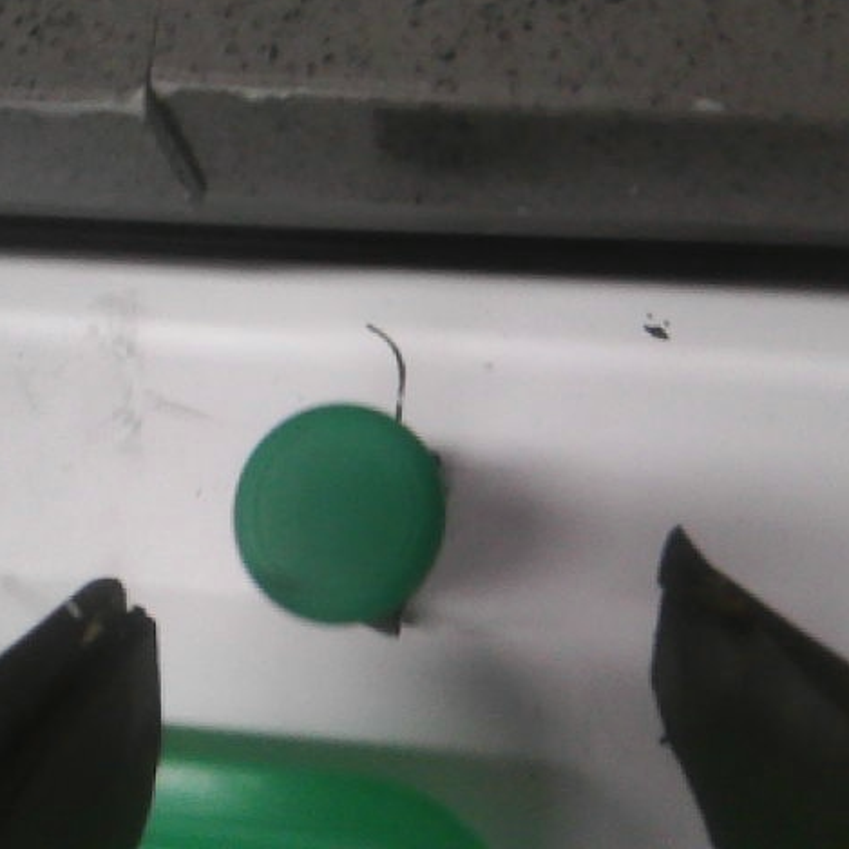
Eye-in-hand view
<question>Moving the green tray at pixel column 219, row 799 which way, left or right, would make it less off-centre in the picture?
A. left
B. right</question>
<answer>B</answer>
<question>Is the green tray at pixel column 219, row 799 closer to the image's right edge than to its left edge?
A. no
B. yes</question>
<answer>A</answer>
